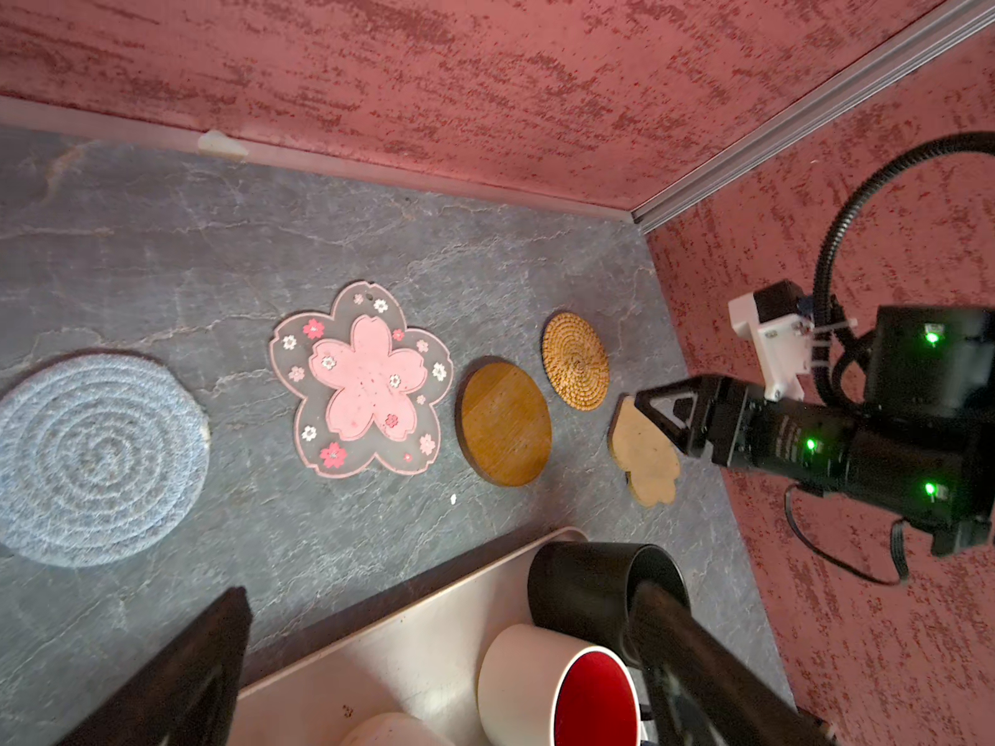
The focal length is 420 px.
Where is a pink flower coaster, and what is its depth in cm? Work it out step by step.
Pixel: (367, 371)
Endpoints: (341, 291), (393, 471)
Apparent span = √((393 - 341)² + (471 - 291)²) = 187 px
Actual span ≈ 14.2 cm
Depth = focal length · actual span / apparent span = 420 · 14.2 / 187 = 31.9 cm
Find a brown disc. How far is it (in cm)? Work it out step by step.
Pixel: (504, 423)
Endpoints: (501, 361), (507, 486)
Apparent span = √((507 - 501)² + (486 - 361)²) = 125 px
Actual span ≈ 10.9 cm
Depth = focal length · actual span / apparent span = 420 · 10.9 / 125 = 36.6 cm
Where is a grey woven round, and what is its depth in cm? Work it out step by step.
Pixel: (90, 452)
Endpoints: (44, 369), (135, 552)
Apparent span = √((135 - 44)² + (552 - 369)²) = 204 px
Actual span ≈ 10.6 cm
Depth = focal length · actual span / apparent span = 420 · 10.6 / 204 = 21.8 cm
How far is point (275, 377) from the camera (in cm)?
30.0
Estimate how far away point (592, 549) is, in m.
0.339
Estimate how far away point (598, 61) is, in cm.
36.7
